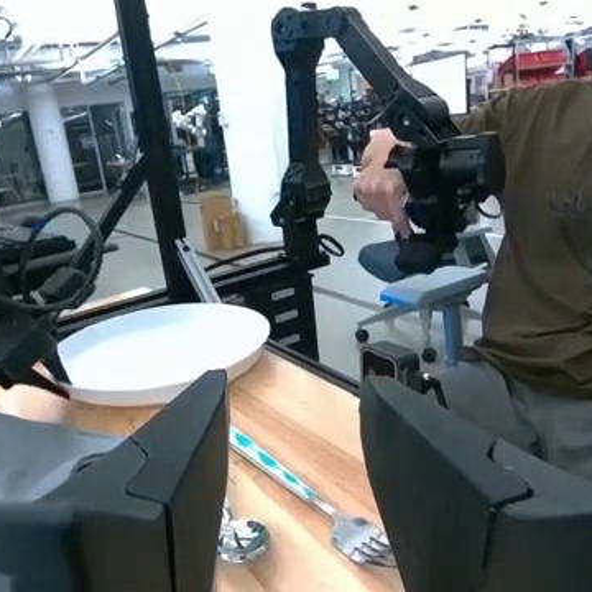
How far in front of the end effector tip, along its axis, is the fork? I need it in millimeters.
Answer:
That'd be 161 millimetres.
How far should the hand move laterally to line up with the fork? I need it in millimeters.
Answer:
Roughly 60 millimetres to the right.
Robot, how far up or down in your own frame do you need to shift to line up with the fork? I need it in millimeters.
Answer:
I'd say 195 millimetres down.
